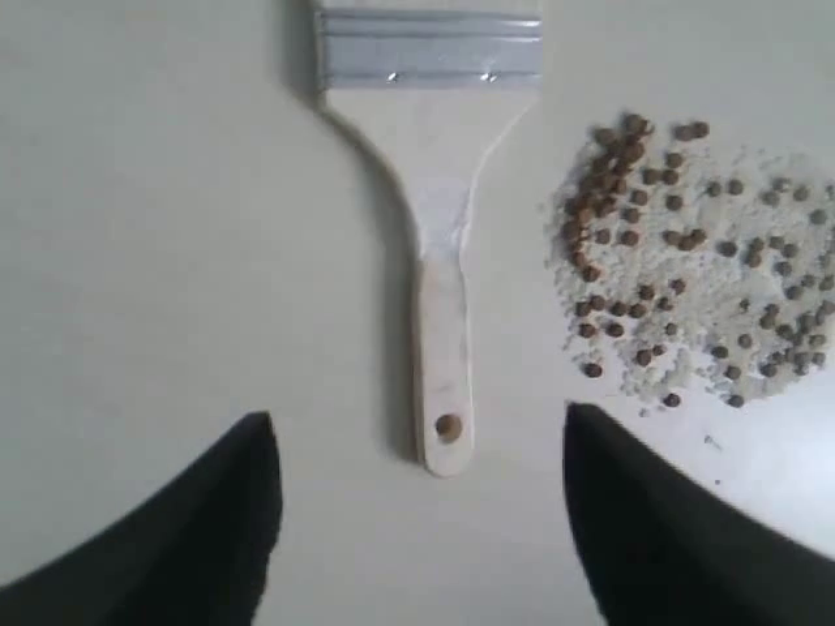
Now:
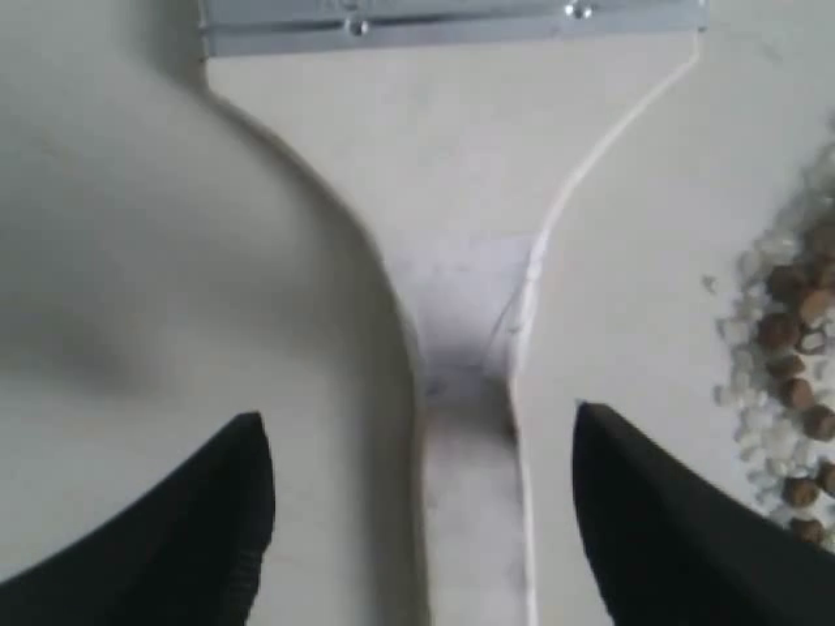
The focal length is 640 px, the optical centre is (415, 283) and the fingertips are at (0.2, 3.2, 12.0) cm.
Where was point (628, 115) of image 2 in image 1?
[507, 127]
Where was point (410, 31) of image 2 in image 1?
[419, 81]
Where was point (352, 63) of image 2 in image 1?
[391, 95]
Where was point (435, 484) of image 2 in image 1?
[425, 303]
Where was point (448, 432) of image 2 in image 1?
[431, 277]
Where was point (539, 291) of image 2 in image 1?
[473, 206]
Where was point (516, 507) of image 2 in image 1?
[462, 315]
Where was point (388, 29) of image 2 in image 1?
[409, 79]
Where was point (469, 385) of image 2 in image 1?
[441, 253]
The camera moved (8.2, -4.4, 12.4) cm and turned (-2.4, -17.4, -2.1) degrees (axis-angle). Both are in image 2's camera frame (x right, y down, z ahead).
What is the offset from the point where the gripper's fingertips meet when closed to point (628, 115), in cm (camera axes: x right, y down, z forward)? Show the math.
In image 1: (507, 127)
Lens distortion: small
Corrected for the turn = (507, 127) rotated by (2.4, 17.4, 2.1) degrees = (731, 89)
Disparity in x = 731 − 628 = 103 px
Pixels from centre = 731 − 415 = 316 px
Depth = (focal length × move right − pixels from centre × move ahead) / disparity = (640 × 8.2 − 316 × 12.4) / 103 = (5248 − 3918.4) / 103 = 1329.6 / 103 = 12.9 cm
Right of the camera = (x − centre x) × depth / focal length = (628 − 415) × 12.9 / 640 = 4.3 cm
Down from the camera = (y − centre y) × depth / focal length = (115 − 283) × 12.9 / 640 = -3.4 cm
From the fingertips = (right, down, depth) − fingertips = (4.3, -3.4, 12.9) − (0.2, 3.2, 12.0) = (4.1, -6.6, 0.9) cm
Between the fingers? no
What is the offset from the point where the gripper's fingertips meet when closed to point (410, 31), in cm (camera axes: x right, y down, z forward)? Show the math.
In image 1: (419, 81)
Lens distortion: small
Corrected for the turn = (419, 81) rotated by (2.4, 17.4, 2.1) degrees = (630, 43)
Disparity in x = 630 − 410 = 220 px
Pixels from centre = 630 − 415 = 215 px
Depth = (focal length × move right − pixels from centre × move ahead) / disparity = (640 × 8.2 − 215 × 12.4) / 220 = (5248 − 2666) / 220 = 2582 / 220 = 11.7 cm
Right of the camera = (x − centre x) × depth / focal length = (410 − 415) × 11.7 / 640 = -0.1 cm
Down from the camera = (y − centre y) × depth / focal length = (31 − 283) × 11.7 / 640 = -4.6 cm
From the fingertips = (right, down, depth) − fingertips = (-0.1, -4.6, 11.7) − (0.2, 3.2, 12.0) = (-0.3, -7.8, -0.3) cm
Between the fingers? no
